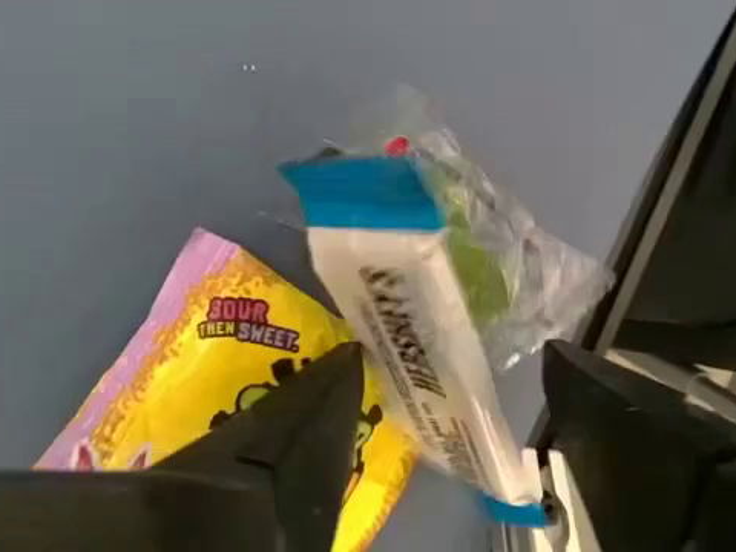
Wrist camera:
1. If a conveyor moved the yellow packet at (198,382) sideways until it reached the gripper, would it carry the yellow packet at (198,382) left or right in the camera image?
Right
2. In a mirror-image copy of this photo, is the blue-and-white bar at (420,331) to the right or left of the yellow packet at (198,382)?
Left
